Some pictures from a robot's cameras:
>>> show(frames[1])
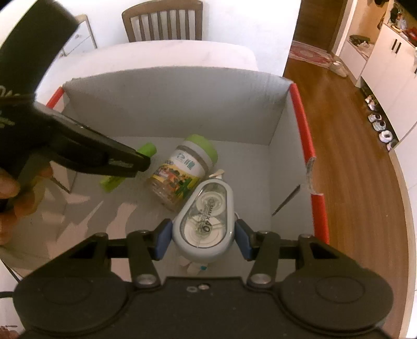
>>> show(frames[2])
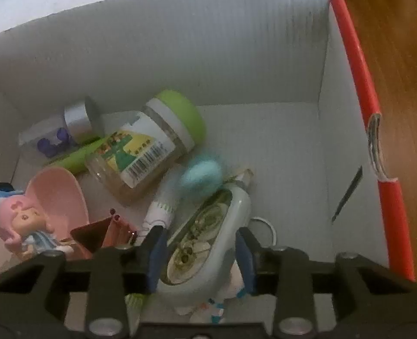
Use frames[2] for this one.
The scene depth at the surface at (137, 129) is 208 millimeters.
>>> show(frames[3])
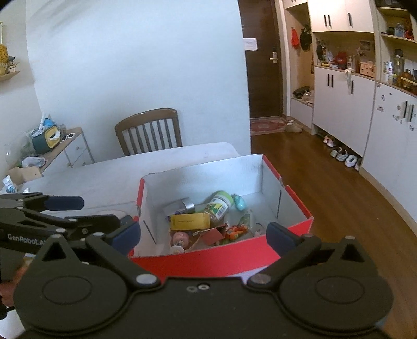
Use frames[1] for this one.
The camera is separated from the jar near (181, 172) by 193 millimeters.
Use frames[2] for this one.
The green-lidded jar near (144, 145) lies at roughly 204 millimeters from the camera.
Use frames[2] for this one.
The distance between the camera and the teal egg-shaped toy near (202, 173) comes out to 200 millimeters.
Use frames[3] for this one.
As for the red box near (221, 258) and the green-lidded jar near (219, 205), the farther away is the green-lidded jar.
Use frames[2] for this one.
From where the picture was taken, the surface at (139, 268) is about 94 millimeters away.
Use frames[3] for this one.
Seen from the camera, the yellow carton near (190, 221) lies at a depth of 362 millimeters.
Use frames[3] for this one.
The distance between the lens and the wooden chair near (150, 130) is 1371 millimeters.
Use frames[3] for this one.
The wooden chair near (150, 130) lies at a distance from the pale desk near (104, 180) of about 807 millimeters.
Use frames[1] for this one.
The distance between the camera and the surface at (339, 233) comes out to 929 millimeters.
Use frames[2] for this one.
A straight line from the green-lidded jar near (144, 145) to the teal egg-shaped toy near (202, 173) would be 42 millimeters long.
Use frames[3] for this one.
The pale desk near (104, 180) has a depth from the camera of 653 millimeters.
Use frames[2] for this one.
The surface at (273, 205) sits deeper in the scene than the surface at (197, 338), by 164 millimeters.
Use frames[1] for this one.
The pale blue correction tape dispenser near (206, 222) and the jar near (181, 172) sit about 72 millimeters from each other.
